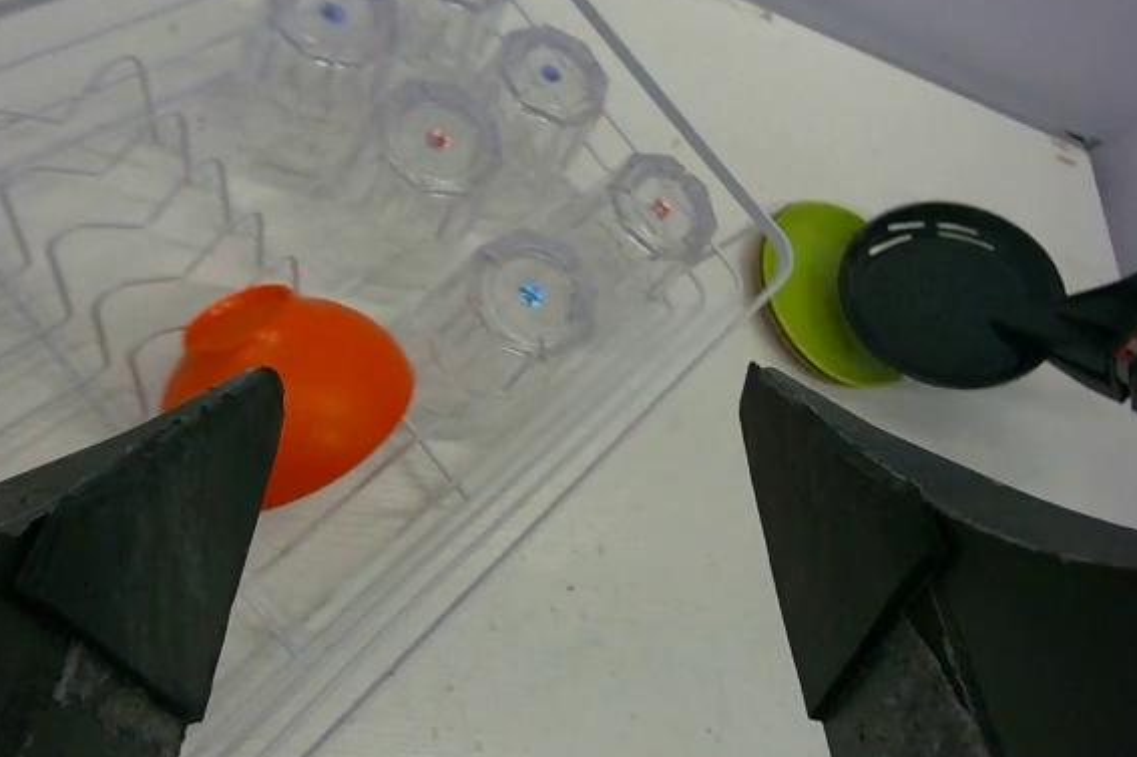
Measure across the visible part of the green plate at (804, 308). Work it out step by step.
Actual span ≈ 14.2 cm
Edges: (803, 204), (842, 384)
Span in pixels = √((842 - 803)² + (384 - 204)²) = 184 px
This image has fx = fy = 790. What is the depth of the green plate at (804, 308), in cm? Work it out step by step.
Distance from the camera = focal length × actual span / span in pixels = 790 × 14.2 / 184 = 61.0 cm
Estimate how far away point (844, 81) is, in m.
0.714
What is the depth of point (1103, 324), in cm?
49.1
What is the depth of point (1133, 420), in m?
0.721
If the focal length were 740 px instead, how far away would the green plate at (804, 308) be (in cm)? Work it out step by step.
Distance from the camera = focal length × actual span / span in pixels = 740 × 14.2 / 184 = 57.1 cm
